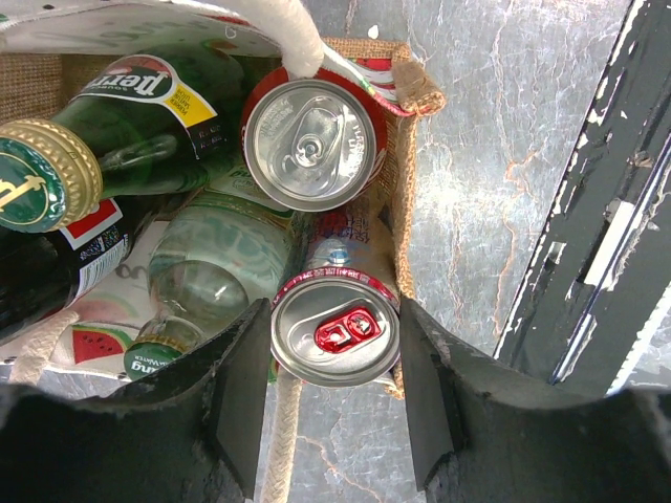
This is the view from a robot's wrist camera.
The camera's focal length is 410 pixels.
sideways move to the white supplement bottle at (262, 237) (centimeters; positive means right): white supplement bottle not found
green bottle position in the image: (126, 115)
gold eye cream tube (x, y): no gold eye cream tube visible
